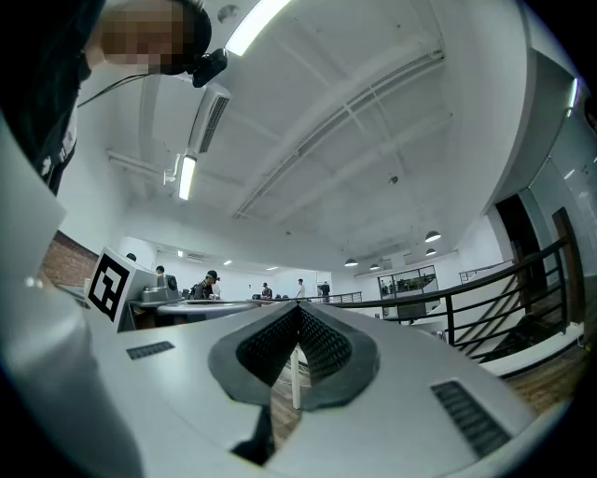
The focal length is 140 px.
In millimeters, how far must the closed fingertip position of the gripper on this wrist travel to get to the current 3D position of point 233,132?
2793

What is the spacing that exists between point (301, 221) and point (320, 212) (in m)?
0.838

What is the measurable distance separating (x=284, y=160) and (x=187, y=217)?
3214 mm

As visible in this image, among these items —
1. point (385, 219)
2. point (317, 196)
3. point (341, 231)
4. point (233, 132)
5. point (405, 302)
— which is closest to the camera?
point (405, 302)

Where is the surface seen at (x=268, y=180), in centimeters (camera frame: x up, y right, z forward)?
(115.9, -63.1, 283.9)

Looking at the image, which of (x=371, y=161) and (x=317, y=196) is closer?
(x=371, y=161)

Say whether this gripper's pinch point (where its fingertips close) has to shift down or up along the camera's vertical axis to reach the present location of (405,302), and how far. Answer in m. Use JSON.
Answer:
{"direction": "down", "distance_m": 0.687}

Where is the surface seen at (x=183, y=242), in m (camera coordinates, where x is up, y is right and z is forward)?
(-0.188, -3.172, 3.277)

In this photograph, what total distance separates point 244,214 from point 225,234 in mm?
902

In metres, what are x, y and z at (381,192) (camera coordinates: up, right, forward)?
(1.239, 2.406, 3.665)

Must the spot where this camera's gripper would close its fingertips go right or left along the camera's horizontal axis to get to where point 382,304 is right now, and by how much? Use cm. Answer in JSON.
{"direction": "right", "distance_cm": 100.3}

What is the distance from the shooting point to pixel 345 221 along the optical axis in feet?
17.079

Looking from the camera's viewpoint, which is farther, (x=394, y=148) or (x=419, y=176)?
(x=419, y=176)

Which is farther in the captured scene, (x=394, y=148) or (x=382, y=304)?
(x=394, y=148)

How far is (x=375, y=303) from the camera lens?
1.483 metres

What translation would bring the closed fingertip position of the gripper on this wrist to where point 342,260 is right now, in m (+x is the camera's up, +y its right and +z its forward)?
(-1.236, 2.358, 7.066)

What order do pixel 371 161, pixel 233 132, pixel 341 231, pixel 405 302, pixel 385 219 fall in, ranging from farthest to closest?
pixel 341 231
pixel 385 219
pixel 371 161
pixel 233 132
pixel 405 302

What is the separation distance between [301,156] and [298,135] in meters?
0.424

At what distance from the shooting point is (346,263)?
5.536 meters

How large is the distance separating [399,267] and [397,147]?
6.058 m

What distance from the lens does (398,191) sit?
11.738 feet

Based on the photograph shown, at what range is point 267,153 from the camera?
2.453m

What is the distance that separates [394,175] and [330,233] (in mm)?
3594

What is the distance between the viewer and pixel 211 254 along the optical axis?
3.742 m

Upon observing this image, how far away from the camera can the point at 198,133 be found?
4.246ft

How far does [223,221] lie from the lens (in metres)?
4.073

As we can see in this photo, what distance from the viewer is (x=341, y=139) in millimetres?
2280
